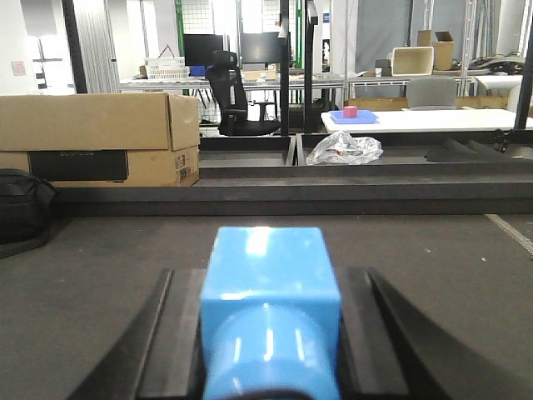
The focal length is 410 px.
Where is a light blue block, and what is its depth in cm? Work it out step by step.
Position in the image: (271, 308)
Endpoints: (201, 313), (339, 313)
Span in pixels = 339 - 201 = 138 px
Actual span ≈ 2.8 cm
Distance = focal length · actual span / span in pixels = 410 · 2.8 / 138 = 8.3 cm
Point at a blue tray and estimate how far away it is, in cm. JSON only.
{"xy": [365, 116], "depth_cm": 209.9}
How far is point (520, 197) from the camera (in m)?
0.896
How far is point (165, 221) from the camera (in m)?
0.946
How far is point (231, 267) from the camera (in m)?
0.093
